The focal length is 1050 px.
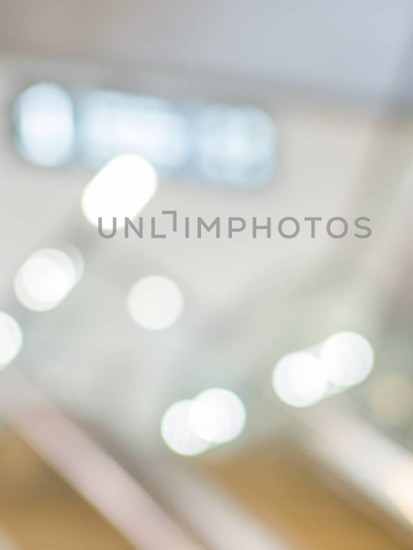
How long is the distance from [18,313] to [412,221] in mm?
1797

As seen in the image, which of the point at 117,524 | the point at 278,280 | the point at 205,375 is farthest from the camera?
the point at 278,280

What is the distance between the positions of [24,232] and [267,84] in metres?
2.22

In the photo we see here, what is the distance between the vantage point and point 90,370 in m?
4.27

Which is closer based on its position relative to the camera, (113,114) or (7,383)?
(7,383)

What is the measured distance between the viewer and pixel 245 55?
7425 mm

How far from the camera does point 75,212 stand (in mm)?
8092

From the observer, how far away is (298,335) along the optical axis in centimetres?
392

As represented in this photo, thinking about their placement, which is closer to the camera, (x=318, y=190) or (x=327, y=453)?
(x=327, y=453)

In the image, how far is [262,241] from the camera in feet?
28.5

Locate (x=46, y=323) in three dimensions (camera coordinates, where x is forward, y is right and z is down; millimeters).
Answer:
(4305, -649, 198)

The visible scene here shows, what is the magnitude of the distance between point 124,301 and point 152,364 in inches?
11.0

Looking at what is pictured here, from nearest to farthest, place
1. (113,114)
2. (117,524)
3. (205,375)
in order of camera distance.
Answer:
(117,524) < (205,375) < (113,114)

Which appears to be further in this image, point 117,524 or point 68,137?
point 68,137

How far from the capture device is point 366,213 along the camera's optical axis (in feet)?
19.4

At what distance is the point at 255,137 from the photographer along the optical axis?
813 centimetres

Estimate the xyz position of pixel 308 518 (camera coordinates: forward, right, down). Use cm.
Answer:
(320, 31, 73)

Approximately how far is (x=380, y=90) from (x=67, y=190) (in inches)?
98.1

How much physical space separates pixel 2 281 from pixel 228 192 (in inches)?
75.1

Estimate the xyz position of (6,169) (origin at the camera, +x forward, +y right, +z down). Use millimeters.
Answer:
(7897, -1496, -794)

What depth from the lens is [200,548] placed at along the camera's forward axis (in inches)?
111

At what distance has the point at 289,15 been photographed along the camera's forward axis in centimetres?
736

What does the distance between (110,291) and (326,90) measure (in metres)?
3.80
